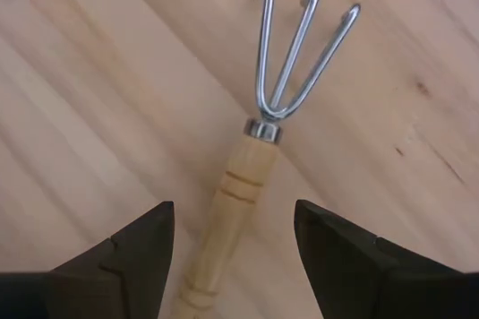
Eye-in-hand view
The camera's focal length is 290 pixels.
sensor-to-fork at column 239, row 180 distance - 11.2 centimetres
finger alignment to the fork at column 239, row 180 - Right 0.1 centimetres; up 1.0 centimetres
